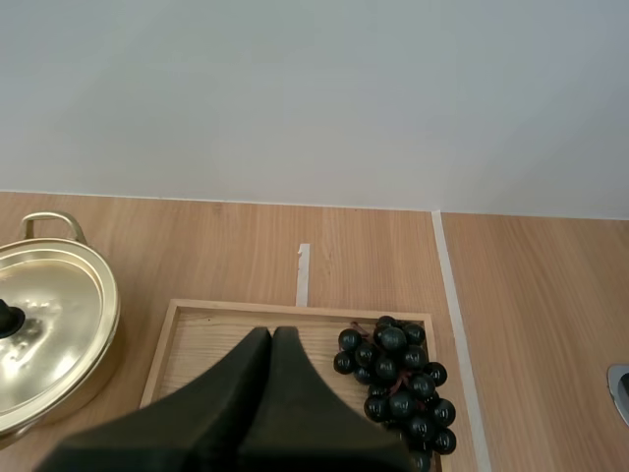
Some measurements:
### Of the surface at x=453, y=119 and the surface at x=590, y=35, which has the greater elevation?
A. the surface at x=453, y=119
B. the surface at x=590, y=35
B.

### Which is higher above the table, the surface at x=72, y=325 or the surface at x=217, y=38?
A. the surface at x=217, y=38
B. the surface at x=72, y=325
A.

